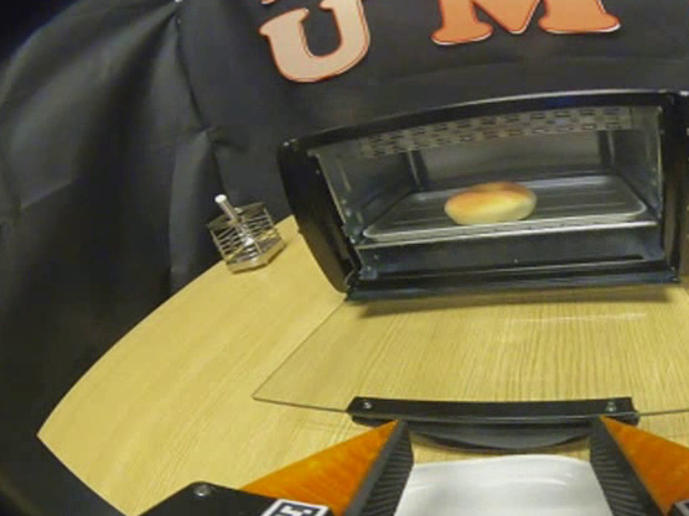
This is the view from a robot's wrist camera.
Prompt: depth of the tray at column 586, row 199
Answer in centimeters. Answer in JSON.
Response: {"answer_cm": 29.9}

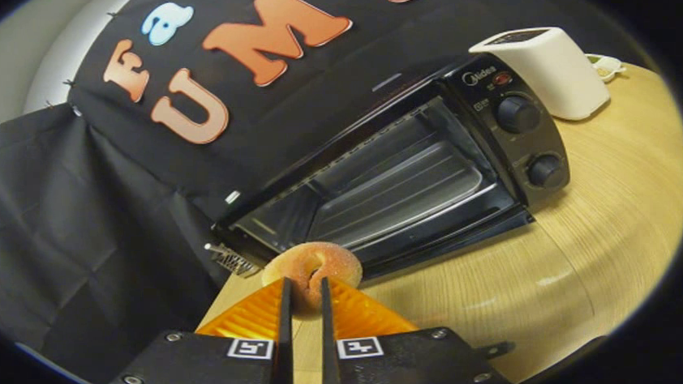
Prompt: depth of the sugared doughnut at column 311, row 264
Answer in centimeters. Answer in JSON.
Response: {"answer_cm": 16.0}

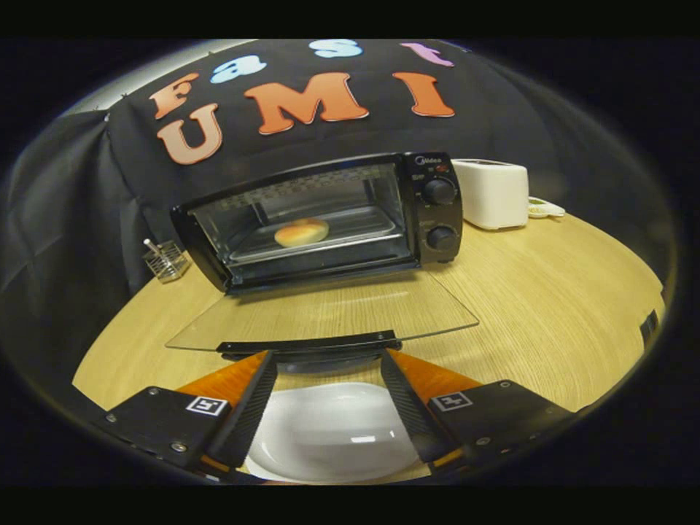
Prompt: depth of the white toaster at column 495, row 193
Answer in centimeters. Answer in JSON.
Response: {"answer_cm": 33.0}

